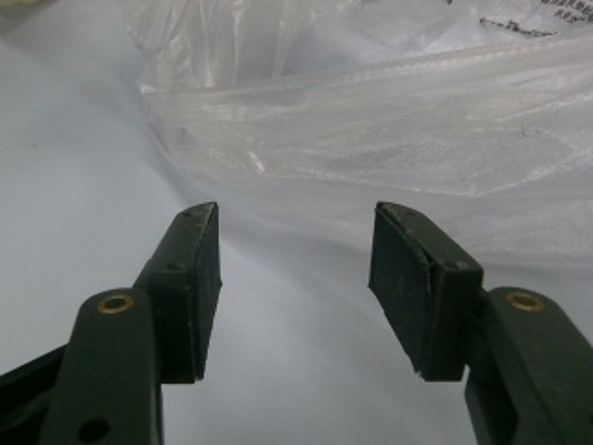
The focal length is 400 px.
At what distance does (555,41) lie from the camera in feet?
0.607

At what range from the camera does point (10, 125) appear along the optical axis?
233 millimetres

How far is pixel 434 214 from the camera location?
15.7 centimetres

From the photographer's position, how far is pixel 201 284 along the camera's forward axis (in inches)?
3.05

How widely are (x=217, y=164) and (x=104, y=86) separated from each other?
0.107 meters

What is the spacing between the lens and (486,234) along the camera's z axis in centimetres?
14.9

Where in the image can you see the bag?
(436, 121)

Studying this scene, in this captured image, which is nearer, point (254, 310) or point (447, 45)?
point (254, 310)

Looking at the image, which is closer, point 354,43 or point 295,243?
point 295,243

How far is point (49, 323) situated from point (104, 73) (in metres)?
0.157

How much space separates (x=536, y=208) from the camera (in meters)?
0.149

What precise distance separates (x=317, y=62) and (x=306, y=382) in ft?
0.512

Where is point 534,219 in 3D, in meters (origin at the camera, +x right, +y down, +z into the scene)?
(0.084, -0.001, 0.147)

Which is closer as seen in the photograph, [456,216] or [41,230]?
[456,216]

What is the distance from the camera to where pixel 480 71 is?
0.604 feet

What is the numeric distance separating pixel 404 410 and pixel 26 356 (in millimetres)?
145

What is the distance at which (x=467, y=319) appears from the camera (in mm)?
74

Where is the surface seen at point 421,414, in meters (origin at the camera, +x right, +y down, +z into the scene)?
(0.038, 0.058, 0.124)
